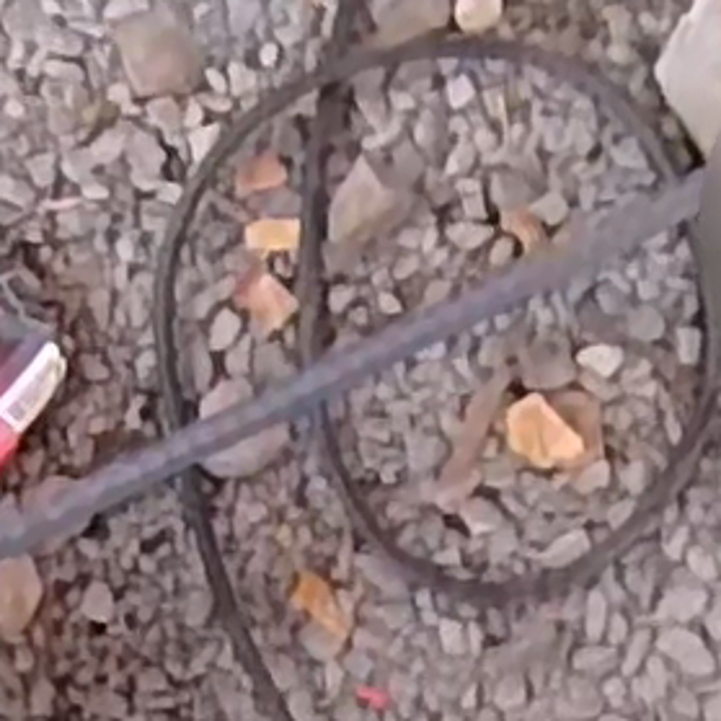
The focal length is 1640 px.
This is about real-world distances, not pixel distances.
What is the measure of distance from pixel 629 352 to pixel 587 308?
17mm

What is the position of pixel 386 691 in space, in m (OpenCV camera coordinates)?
(0.007, 0.096, 0.481)

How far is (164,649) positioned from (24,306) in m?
0.111

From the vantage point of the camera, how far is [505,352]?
1.603ft

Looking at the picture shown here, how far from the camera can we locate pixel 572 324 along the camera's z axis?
0.485 metres

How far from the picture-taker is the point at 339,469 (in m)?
0.486

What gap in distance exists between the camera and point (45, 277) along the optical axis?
1.622 feet

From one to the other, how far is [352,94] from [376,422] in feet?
0.325

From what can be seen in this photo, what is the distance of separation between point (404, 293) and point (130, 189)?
0.089 meters

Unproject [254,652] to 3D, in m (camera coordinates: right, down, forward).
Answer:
(-0.031, 0.084, 0.471)

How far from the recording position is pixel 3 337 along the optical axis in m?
0.477

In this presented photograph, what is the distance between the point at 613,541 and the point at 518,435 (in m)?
0.041

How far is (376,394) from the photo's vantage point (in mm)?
493

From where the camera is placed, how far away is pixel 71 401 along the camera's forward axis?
19.23 inches

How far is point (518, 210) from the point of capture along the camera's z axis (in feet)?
1.595

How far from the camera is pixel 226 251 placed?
49.3 cm

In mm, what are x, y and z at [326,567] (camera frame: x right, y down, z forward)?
(-10, 61, 486)
